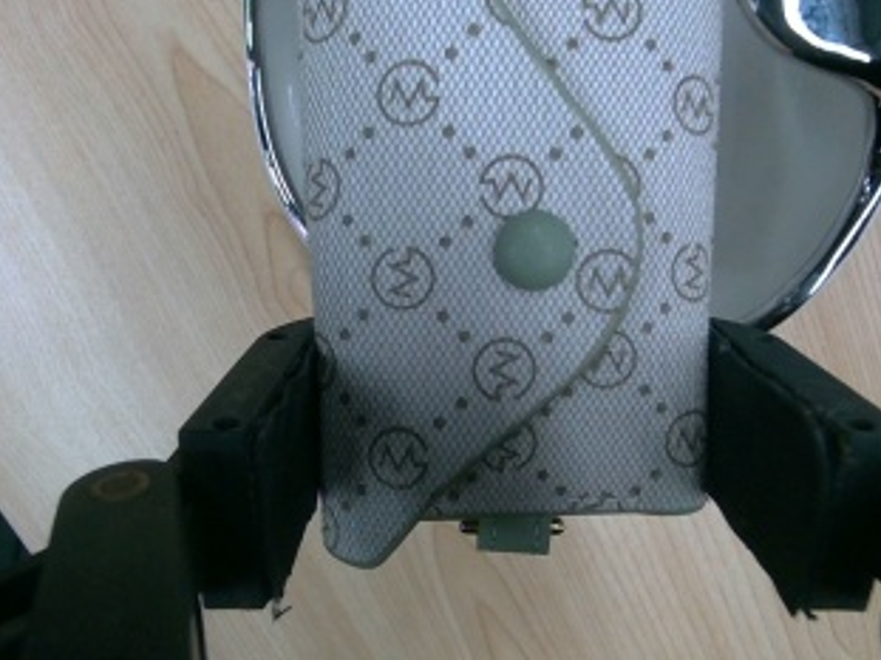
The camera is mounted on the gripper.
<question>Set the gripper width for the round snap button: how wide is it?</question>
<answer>0.4 inches.</answer>
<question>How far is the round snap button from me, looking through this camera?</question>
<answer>3.1 inches.</answer>
